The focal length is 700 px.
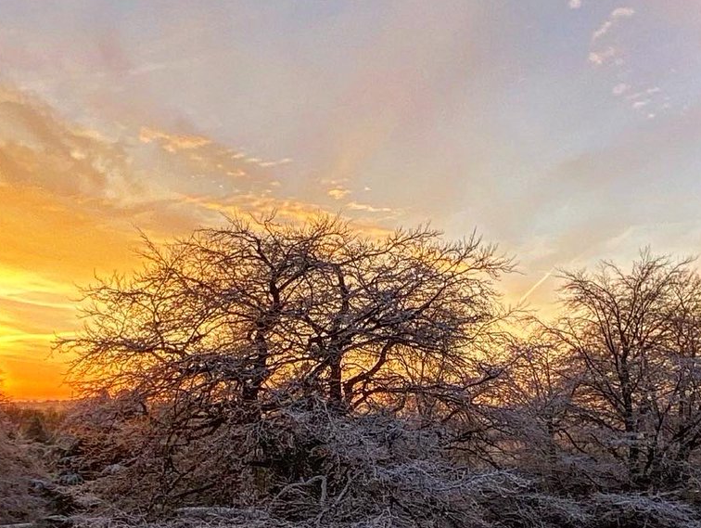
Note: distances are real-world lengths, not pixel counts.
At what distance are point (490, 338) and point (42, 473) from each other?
18.8 metres

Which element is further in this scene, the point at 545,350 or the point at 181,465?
the point at 545,350

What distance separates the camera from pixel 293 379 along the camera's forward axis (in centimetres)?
1019

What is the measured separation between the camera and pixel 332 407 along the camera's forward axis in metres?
10.2

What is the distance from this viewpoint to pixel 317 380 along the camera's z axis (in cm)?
1031

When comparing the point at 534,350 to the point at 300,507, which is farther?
the point at 534,350

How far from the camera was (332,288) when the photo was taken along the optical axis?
35.3ft

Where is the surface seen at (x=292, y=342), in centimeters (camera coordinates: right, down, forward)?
(-87, 118, 1041)

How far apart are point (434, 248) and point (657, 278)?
19.2 feet

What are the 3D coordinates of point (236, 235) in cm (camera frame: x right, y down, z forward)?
(-176, -43, 1086)

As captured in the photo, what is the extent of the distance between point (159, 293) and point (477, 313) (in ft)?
16.9

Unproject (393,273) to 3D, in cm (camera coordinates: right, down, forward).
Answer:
(67, 16, 1106)

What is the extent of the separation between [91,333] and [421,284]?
17.0 feet

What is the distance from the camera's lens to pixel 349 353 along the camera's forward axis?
35.7 ft

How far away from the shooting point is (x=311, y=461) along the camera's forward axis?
10.6 m

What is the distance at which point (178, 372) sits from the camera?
33.7 feet

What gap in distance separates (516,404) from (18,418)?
87.4 ft

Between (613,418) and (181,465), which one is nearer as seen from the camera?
(181,465)

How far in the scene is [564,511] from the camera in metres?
12.0

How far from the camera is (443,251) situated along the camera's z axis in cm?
1172

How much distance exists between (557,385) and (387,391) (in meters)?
4.82
